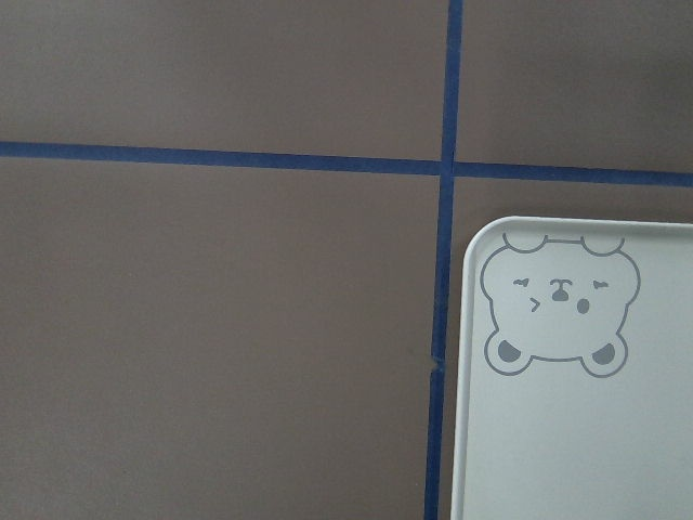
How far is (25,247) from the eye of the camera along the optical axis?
33.8cm

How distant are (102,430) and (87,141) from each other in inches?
7.76

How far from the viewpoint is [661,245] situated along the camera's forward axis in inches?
13.85

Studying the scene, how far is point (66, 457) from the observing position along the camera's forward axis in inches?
13.62

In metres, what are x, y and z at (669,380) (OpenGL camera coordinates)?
(0.229, -0.084, -0.357)

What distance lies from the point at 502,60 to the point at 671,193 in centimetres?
15.1

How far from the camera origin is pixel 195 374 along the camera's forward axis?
1.137 feet

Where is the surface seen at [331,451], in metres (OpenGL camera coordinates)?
(-0.011, -0.132, -0.352)

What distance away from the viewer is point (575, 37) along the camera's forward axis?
0.344 meters

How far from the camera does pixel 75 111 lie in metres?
0.335

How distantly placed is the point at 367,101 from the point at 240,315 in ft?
0.557

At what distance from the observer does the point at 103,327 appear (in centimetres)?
34.3

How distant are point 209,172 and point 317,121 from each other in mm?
81

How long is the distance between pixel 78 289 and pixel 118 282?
0.027 metres

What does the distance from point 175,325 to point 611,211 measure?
311mm

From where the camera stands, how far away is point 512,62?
0.343m

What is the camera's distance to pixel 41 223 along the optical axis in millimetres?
338

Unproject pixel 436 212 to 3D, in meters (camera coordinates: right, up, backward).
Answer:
(0.062, 0.034, -0.347)
